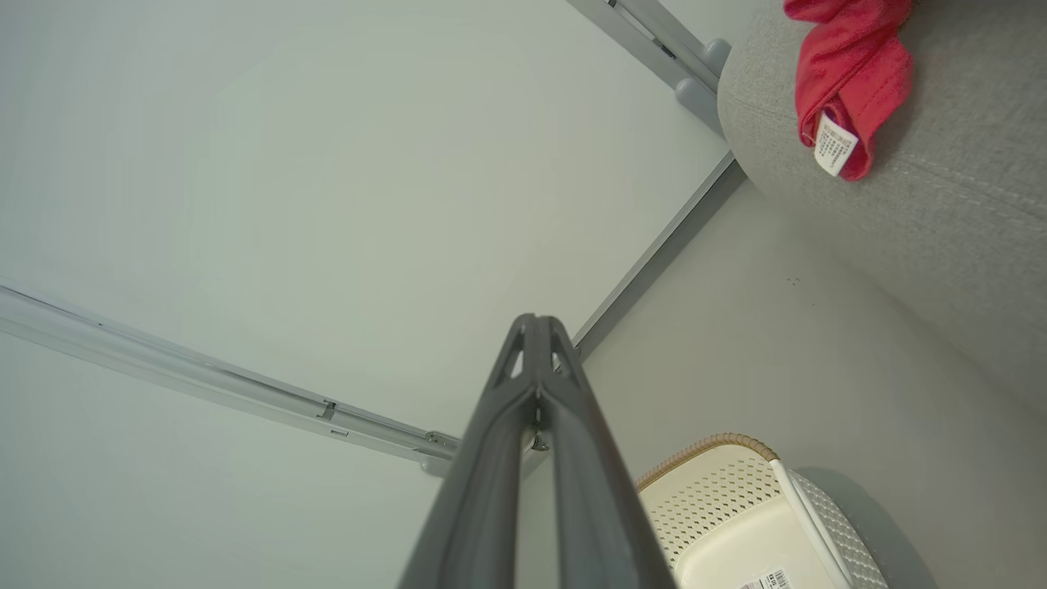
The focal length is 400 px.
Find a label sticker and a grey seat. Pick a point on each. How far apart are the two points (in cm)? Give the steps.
Label sticker: pixel (834, 141), depth ≈ 22.0 cm
Grey seat: pixel (936, 223), depth ≈ 18.9 cm
Difference in the image plane ≈ 5.8 cm
Depth difference = 22.0 - 18.9 = 3.1 cm
Total distance = √(difference in the image plane² + depth difference²) = √(5.8² + 3.1²) = 6.6 cm
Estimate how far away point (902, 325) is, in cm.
44.0
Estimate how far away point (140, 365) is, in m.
0.744
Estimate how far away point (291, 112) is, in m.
0.643
